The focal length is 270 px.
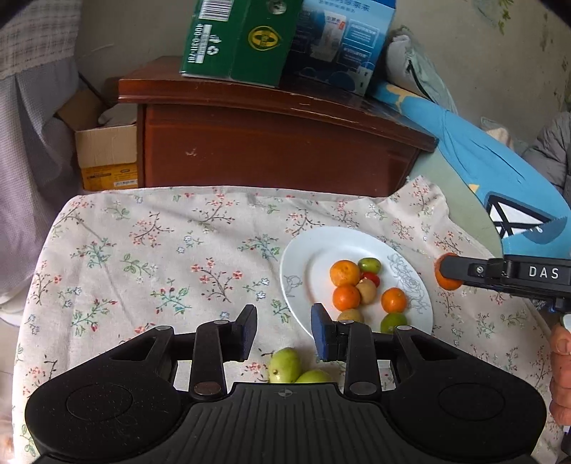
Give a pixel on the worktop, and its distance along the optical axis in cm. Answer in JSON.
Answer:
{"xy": [161, 250], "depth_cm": 27.7}

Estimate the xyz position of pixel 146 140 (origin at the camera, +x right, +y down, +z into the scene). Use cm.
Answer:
(-17.4, -13.2, 28.1)

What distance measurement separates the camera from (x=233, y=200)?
0.36 metres

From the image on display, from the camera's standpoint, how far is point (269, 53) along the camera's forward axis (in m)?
0.24

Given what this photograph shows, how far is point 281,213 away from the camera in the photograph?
0.36 metres

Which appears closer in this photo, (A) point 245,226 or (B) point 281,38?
(B) point 281,38

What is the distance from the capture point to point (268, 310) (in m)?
0.26

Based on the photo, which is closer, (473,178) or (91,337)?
(91,337)

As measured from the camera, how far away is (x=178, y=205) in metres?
0.33

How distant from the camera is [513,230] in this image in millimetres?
276

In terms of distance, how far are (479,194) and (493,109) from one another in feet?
3.09

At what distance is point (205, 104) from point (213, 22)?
98 mm

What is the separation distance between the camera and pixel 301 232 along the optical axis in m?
0.36

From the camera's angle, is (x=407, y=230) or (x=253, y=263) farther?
(x=407, y=230)

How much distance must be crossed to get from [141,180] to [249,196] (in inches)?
6.21

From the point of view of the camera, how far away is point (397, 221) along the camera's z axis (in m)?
0.45

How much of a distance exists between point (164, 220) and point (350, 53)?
0.48 m

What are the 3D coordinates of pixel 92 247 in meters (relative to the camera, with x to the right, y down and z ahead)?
(-0.222, 0.001, 0.246)
